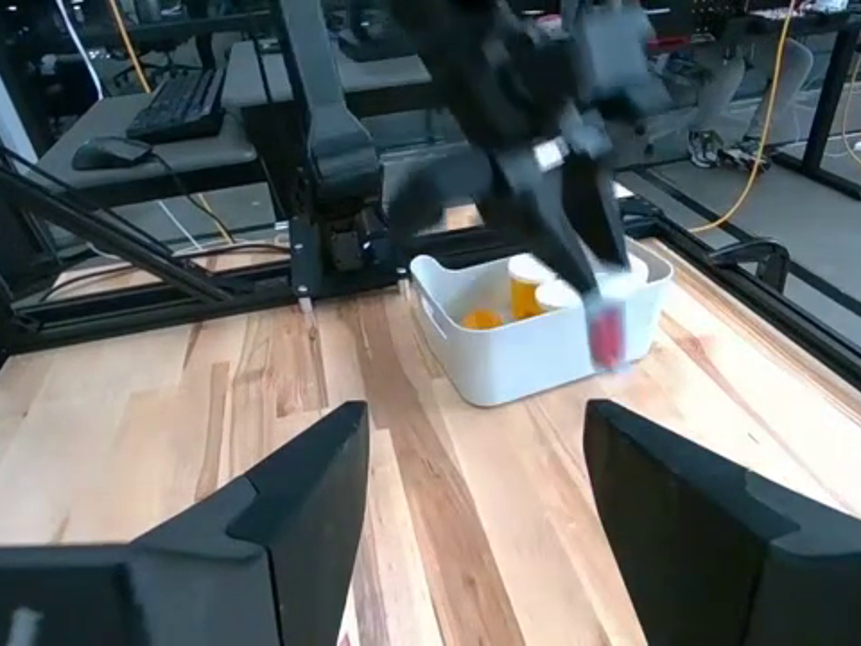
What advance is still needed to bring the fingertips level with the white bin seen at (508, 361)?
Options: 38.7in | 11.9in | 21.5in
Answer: 11.9in
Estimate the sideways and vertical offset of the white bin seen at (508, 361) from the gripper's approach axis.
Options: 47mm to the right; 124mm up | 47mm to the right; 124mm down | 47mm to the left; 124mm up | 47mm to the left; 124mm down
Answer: 47mm to the right; 124mm down
